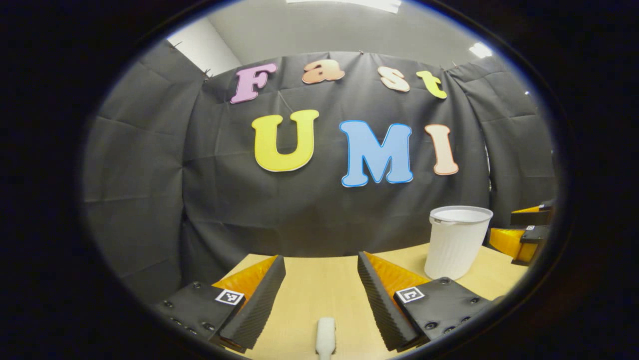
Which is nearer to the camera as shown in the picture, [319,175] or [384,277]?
[384,277]

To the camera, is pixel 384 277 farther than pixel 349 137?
No

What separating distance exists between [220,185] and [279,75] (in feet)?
2.135

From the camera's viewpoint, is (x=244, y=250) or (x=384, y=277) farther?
(x=244, y=250)

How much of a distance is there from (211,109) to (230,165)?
0.392m

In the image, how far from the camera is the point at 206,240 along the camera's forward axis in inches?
24.26

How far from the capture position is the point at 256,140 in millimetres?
598

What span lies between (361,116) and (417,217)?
546 millimetres

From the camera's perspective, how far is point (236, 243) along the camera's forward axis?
24.19 inches

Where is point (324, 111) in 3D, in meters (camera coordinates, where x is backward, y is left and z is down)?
(-0.599, -0.025, -0.330)

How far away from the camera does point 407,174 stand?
1.915 feet

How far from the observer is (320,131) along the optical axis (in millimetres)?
600

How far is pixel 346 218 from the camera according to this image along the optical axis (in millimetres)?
607

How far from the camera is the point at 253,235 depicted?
0.610 meters

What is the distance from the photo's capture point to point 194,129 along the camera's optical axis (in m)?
0.610

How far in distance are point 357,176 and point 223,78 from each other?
0.952 m

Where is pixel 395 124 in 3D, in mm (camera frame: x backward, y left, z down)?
(-582, -324, -281)

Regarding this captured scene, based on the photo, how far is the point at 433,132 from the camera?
551 millimetres

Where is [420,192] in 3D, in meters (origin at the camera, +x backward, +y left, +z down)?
(-0.584, -0.433, 0.049)

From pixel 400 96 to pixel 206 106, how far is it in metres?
0.988

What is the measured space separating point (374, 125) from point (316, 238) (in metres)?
0.571
